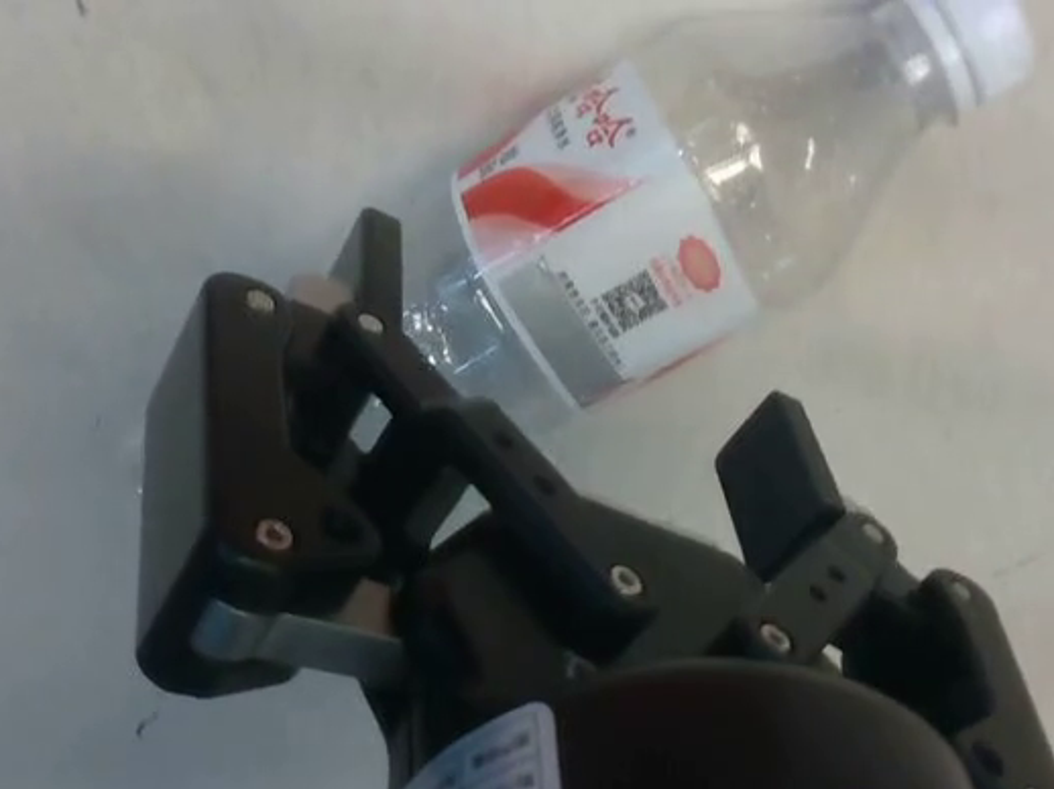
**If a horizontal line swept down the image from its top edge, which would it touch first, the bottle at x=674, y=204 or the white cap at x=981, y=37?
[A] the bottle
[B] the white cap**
B

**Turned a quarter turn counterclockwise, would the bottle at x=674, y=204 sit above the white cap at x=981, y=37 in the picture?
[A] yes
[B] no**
B

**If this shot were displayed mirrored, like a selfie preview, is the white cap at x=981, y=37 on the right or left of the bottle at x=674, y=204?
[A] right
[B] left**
B

